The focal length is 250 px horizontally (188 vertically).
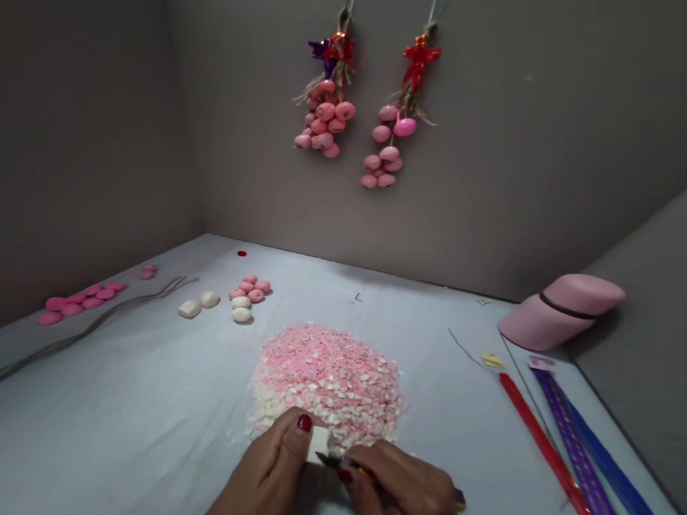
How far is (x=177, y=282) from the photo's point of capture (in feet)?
1.403

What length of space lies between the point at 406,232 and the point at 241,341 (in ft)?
1.311

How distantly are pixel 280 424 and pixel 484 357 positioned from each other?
0.346 m

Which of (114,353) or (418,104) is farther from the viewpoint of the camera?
(418,104)

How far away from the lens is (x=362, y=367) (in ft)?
1.080

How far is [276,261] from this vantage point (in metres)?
0.564

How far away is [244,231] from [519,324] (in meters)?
0.625

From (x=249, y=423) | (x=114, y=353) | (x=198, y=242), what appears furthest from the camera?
(x=198, y=242)

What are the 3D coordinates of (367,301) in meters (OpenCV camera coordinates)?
(0.042, 0.111, 0.491)

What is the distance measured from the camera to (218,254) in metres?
0.546

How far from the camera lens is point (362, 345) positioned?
38.5cm

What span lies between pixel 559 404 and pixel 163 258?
2.360 ft

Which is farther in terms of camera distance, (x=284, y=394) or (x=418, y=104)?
(x=418, y=104)

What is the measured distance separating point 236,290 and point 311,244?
24.6 cm

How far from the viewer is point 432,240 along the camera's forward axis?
1.729ft

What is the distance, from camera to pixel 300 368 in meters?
0.305

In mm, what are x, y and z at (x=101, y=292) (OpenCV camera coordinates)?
(-403, 79, 356)

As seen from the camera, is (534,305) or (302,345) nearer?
(302,345)

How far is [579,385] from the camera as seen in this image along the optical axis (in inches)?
16.49

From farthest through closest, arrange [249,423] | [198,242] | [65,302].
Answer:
1. [198,242]
2. [65,302]
3. [249,423]

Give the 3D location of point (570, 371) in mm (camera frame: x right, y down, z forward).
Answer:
(332, 227, 436)

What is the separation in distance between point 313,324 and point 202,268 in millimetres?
282

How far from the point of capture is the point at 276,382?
296 mm
